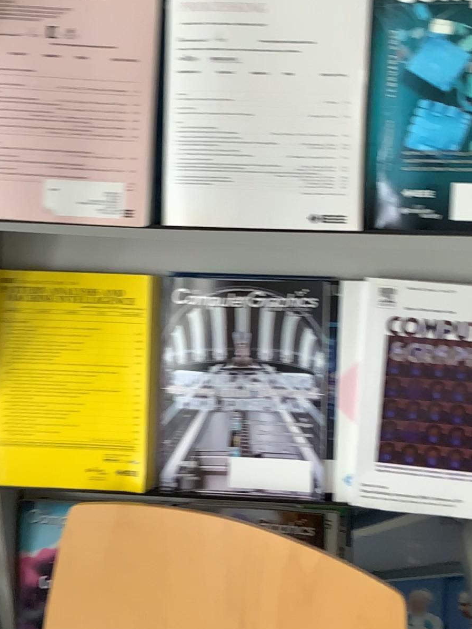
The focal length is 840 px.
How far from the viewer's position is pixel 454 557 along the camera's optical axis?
4.02 feet

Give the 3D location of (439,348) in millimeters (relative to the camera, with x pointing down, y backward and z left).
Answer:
(40, -1040, -244)

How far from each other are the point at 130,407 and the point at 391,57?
520 millimetres

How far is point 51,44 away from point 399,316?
514mm

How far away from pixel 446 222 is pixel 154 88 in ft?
1.10

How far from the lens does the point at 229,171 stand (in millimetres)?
869

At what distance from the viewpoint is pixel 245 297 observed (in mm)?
1031

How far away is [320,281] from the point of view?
3.41 feet

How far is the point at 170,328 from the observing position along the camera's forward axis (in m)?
1.05

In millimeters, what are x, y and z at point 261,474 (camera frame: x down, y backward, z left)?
(199, -1072, -31)

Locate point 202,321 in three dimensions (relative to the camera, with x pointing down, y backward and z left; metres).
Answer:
(0.01, -1.04, 0.04)

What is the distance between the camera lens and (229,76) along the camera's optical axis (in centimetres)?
85

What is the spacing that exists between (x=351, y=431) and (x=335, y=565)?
17 cm

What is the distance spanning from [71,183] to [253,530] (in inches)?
17.7

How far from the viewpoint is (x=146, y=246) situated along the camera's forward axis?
1.05m

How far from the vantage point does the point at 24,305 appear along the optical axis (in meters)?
1.04

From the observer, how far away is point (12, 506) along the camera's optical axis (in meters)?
1.18
